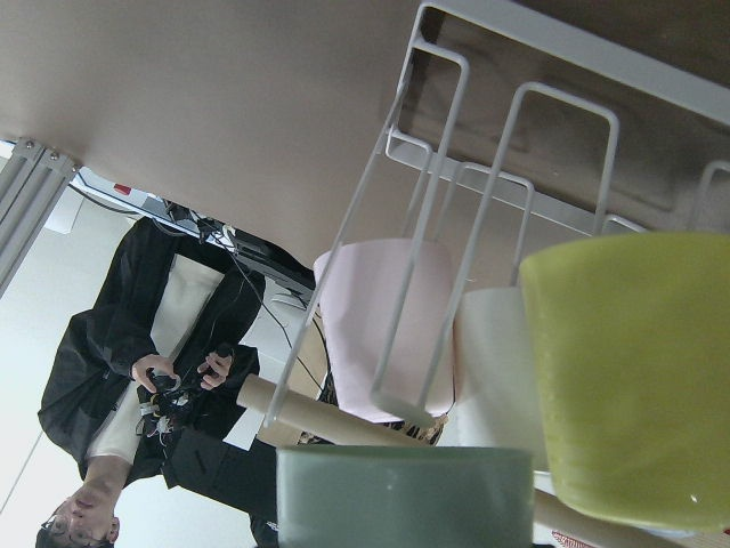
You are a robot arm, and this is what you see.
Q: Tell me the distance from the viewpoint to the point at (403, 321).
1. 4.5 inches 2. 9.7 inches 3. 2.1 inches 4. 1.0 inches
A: 2.
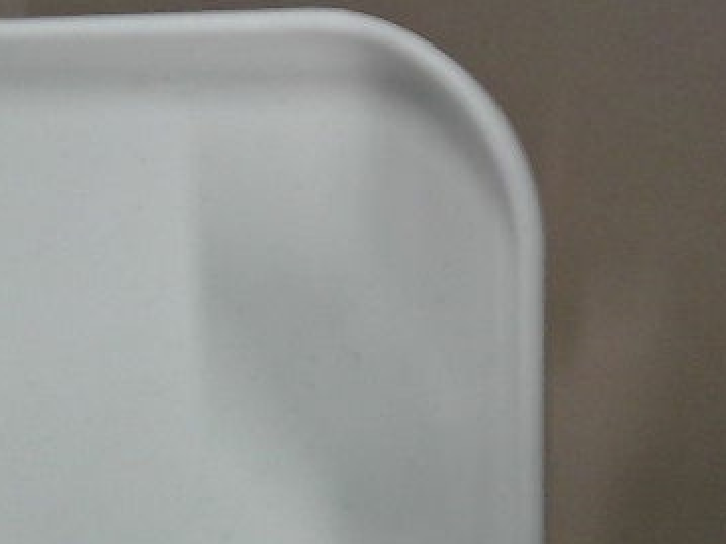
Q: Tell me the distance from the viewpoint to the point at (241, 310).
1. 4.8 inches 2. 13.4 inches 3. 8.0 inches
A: 3.
